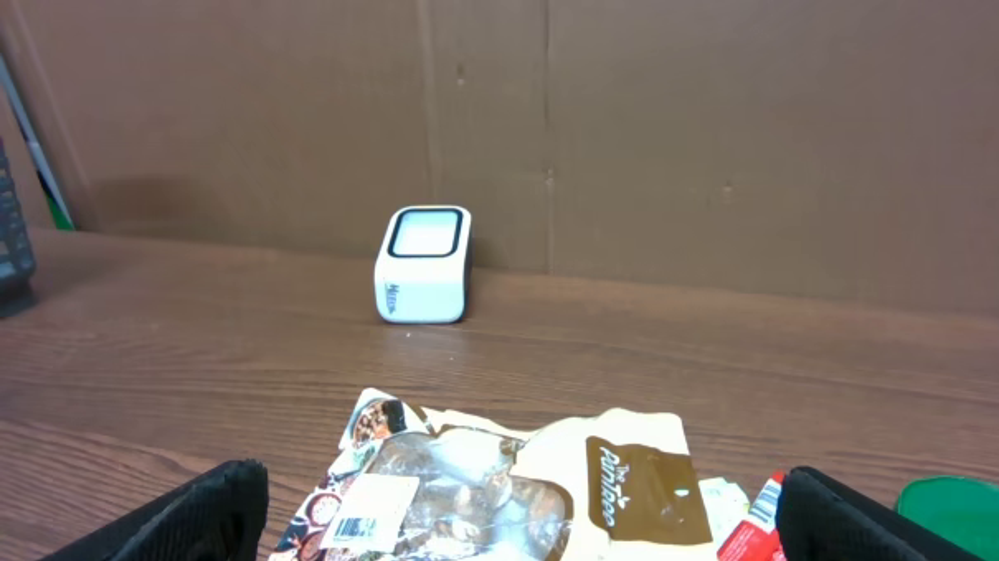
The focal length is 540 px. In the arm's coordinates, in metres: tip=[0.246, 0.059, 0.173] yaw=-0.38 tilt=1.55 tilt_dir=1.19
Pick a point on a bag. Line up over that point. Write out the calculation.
Bag: at (514, 494)
Where the gripper would land: below the picture
Error right in the picture: about -0.009 m
Error up in the picture: about 0.156 m
Picture right, in the arm's axes = (cos(yaw), sin(yaw)) = (cos(-0.38), sin(-0.38)) = (0.929, -0.371)
Picture up, in the arm's axes = (-sin(yaw), cos(yaw)) = (0.371, 0.929)
Move = error right * picture right + error up * picture up = -0.009 * (0.929, -0.371) + 0.156 * (0.371, 0.929) = (0.050, 0.148) m
Target = tip + move = (0.246, 0.059) + (0.050, 0.148) = (0.296, 0.207) m
Length of the move = sqrt(0.050^2 + 0.148^2) = 0.156 m
Lined up to begin with (within 0.02 m)? 0.156 >= 0.02, so no
